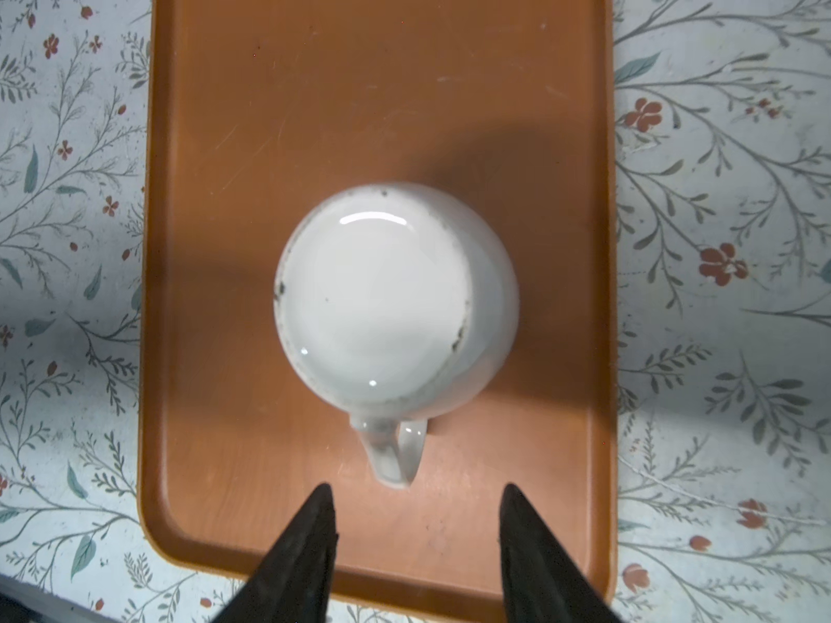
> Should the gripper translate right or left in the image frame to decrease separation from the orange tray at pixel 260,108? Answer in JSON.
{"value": "left"}
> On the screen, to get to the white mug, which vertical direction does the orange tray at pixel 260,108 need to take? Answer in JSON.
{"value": "down"}
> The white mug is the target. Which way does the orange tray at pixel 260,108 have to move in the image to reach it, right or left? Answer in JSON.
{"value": "right"}
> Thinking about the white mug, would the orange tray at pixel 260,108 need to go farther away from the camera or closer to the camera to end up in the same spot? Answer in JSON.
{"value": "closer"}
